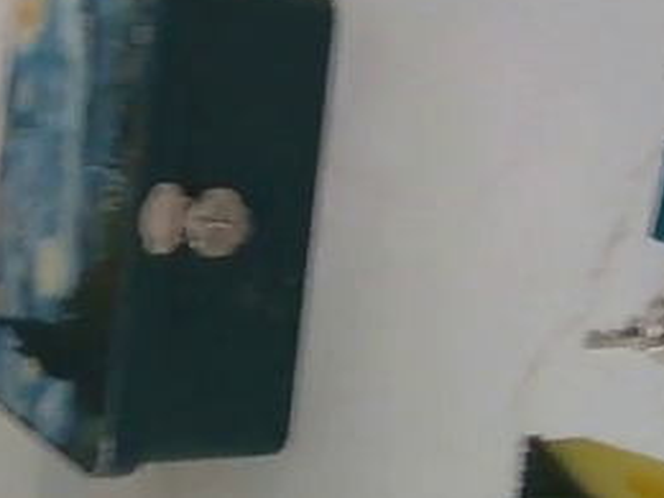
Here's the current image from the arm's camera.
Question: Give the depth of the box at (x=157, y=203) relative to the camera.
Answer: 12.6 in

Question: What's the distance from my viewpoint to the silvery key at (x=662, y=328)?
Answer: 10.1 in

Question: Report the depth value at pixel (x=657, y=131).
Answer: 10.1 in

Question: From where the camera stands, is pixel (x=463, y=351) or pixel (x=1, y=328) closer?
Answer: Pixel (x=463, y=351)

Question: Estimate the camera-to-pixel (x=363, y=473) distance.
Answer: 13.3 in

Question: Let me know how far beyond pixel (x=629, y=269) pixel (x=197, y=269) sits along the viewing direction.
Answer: 2.8 in

